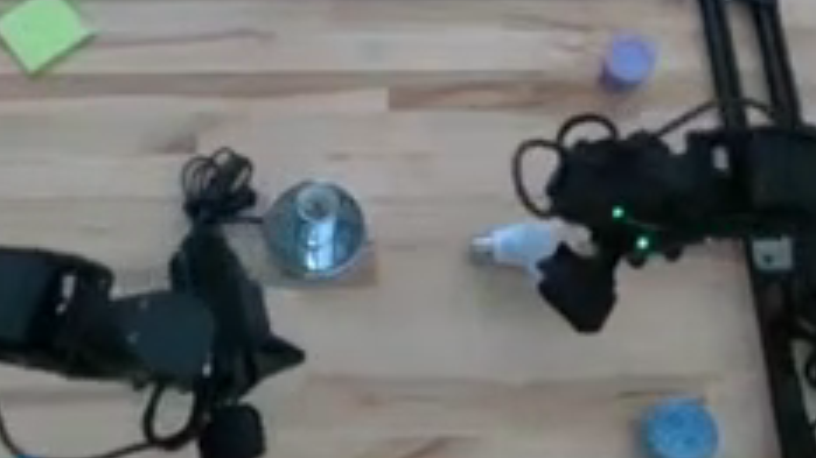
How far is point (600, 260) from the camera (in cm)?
92.1
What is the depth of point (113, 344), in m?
0.74
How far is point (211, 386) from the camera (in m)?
0.84
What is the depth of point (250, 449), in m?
0.80
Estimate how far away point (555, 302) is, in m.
0.90
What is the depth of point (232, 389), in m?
0.85
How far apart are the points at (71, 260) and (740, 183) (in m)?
0.47
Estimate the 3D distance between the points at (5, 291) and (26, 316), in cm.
2.2
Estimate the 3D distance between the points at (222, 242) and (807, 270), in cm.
47.7
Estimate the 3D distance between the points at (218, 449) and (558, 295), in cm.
29.8
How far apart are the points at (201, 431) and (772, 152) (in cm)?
45.9
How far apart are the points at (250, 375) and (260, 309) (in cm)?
6.6
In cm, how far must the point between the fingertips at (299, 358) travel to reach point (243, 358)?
7.6
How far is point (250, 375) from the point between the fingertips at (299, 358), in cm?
7.7
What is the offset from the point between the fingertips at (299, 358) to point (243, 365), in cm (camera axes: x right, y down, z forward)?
-4.4, -0.8, -6.4
